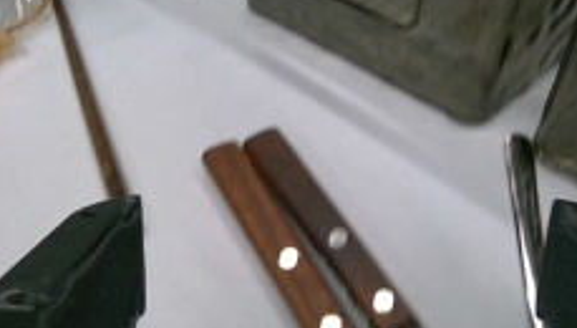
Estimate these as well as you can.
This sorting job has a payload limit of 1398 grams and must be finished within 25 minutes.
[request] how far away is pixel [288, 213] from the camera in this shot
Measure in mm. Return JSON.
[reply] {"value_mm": 191}
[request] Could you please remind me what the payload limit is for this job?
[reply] The payload limit for this job is 1398 grams.
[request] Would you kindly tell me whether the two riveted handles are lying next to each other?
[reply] Yes, the two riveted handles are lying side by side.
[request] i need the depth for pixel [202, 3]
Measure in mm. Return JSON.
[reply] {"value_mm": 310}
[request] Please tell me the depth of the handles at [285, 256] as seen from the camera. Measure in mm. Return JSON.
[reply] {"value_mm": 173}
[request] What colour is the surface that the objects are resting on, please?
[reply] White or pale grey
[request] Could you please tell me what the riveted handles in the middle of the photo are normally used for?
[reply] They are normally used for holding a utensil or tool while using it.
